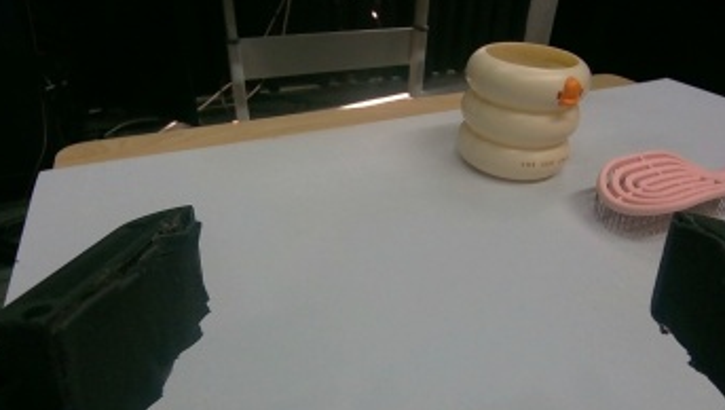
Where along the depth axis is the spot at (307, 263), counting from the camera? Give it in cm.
30.4 centimetres
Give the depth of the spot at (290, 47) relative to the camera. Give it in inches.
69.0 inches
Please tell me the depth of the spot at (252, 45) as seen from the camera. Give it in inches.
66.9 inches
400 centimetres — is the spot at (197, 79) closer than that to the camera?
yes
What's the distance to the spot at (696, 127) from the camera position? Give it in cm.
51.5 centimetres
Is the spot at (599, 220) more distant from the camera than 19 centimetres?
yes
